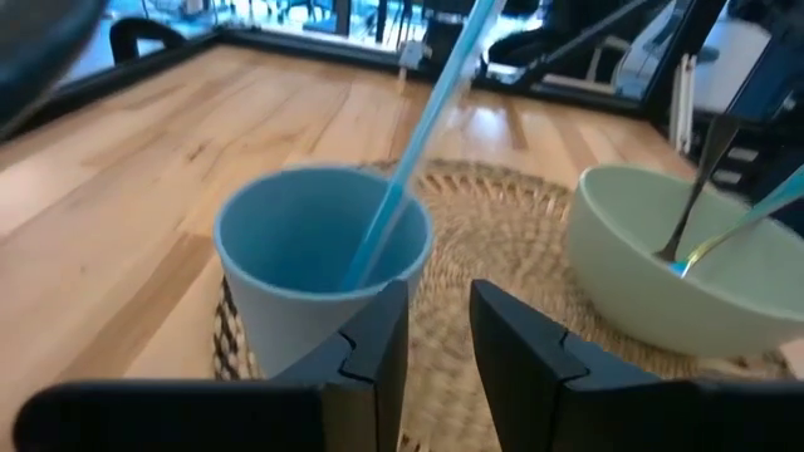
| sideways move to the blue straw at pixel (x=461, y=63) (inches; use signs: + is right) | 0.5 |
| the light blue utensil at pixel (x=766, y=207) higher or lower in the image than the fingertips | higher |
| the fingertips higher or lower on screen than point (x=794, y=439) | higher |
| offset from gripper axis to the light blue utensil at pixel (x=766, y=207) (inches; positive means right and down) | (9.5, 1.0) |
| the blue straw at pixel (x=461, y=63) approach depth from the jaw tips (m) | 0.074 |
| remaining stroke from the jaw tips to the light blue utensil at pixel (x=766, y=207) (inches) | 6.8 |
